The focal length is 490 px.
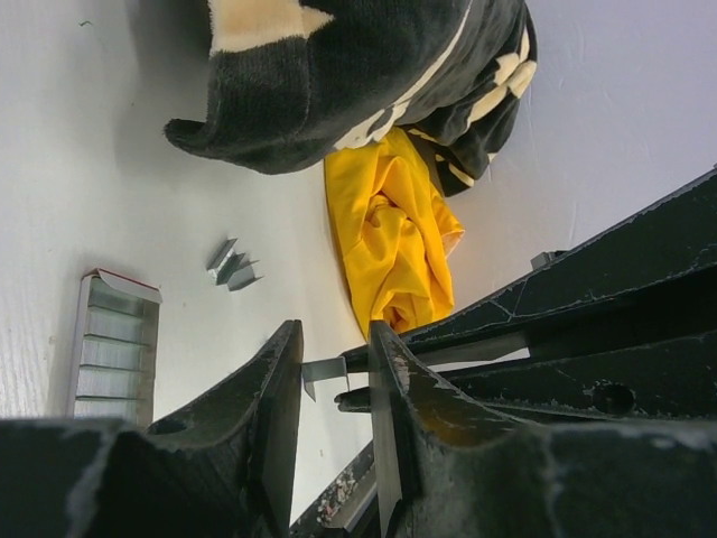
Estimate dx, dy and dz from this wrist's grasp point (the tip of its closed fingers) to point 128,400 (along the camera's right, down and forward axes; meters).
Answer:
(-0.098, 0.041, 0.066)

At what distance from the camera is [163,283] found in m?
0.257

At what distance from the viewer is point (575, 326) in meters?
0.148

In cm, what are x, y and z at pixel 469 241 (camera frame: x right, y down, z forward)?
(17.3, -4.3, 76.1)

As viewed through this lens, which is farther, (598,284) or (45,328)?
(45,328)

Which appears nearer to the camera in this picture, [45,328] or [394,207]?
[45,328]

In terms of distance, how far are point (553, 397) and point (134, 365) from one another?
18.1 cm

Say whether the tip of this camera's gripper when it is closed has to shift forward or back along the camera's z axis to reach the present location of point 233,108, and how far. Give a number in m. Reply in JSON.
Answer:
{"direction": "forward", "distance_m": 0.051}

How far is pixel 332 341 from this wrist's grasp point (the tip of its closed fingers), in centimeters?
32.0

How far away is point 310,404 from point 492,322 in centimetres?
28.7

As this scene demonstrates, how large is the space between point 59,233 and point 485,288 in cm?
64.1

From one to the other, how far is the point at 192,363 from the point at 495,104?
1.778ft

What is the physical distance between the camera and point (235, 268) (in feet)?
1.061

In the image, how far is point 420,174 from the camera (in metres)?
0.719

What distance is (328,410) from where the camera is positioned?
43.0cm

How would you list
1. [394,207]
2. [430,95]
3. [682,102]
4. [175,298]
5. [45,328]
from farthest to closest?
[682,102] > [394,207] > [430,95] > [175,298] > [45,328]

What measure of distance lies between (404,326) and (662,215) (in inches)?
17.24

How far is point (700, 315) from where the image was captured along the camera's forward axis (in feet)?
0.415

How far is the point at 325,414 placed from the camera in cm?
42.1

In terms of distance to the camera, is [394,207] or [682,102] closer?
[394,207]

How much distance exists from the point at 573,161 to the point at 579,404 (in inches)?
26.11

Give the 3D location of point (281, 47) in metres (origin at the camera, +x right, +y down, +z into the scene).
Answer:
(-0.036, -0.103, 0.223)

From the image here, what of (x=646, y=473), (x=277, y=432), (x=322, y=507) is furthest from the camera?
(x=322, y=507)

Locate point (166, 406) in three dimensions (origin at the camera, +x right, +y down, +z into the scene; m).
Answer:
(-0.099, 0.071, 0.244)

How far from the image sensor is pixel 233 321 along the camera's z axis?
0.313 metres

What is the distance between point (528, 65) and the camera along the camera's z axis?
618 millimetres

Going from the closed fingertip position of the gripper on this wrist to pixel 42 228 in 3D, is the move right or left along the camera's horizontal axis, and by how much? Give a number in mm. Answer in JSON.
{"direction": "left", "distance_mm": 124}
